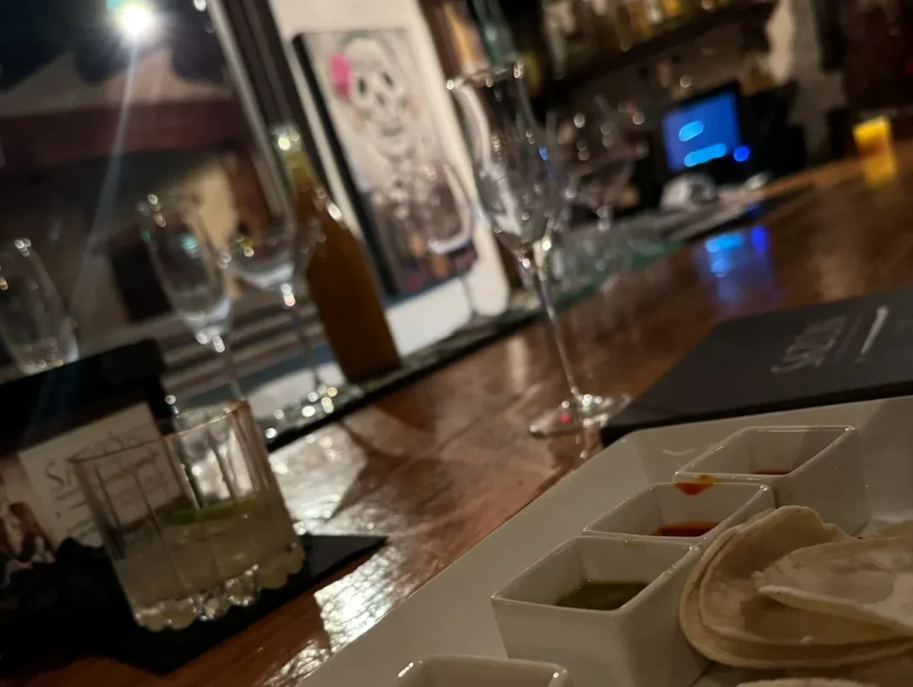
farther of the drinking glass at pixel <524, 208> and the glass of water with lime at pixel <192, 517>:
the drinking glass
the flour tortilla at pixel <764, 612> depth estimate:
53.9 cm
nearer to lens (the small white bowl at pixel <799, 467> / the liquor bottle on shelf at pixel <339, 274>):
the small white bowl
the spot at <875, 481> z-depth:
64.5 cm
